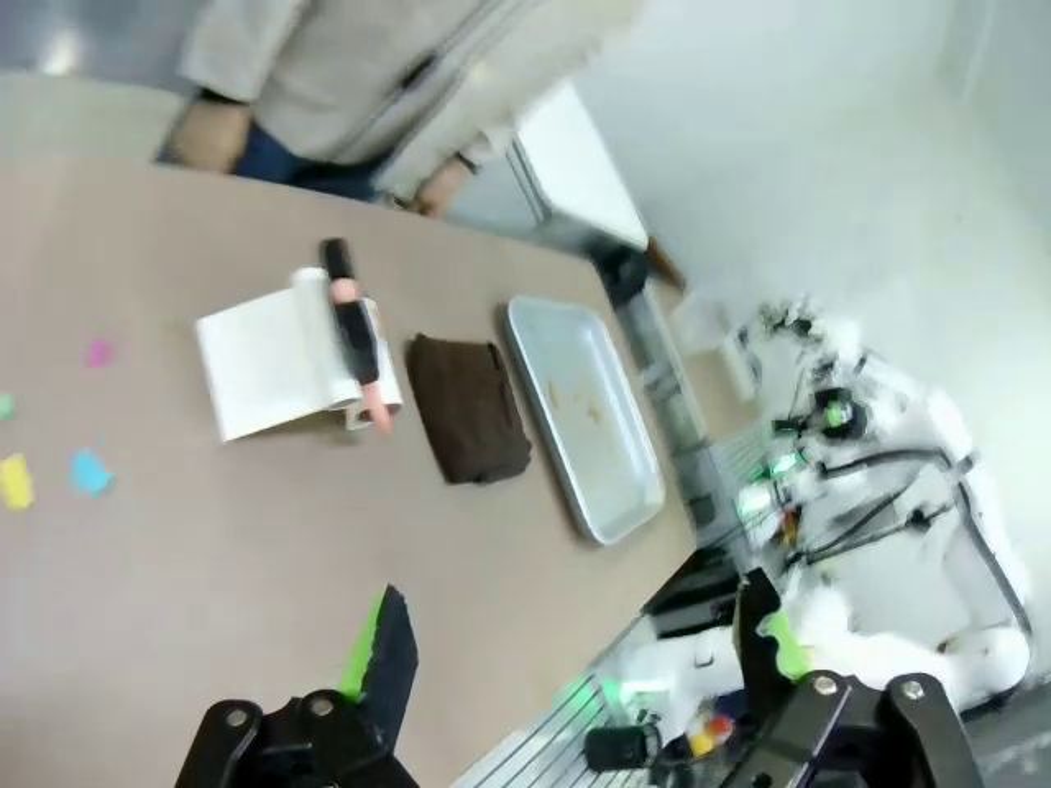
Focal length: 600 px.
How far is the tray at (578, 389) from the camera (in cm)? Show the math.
Physical size ≈ 36.9 cm
Edge pixels: (544, 300), (632, 528)
Apparent size = √((632 - 544)² + (528 - 300)²) = 244 px
Distance from the camera = focal length × physical size / apparent size = 600 × 36.9 / 244 = 90.7 cm
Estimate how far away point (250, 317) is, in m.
0.430
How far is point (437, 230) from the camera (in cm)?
76.8
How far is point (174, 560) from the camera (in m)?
0.342
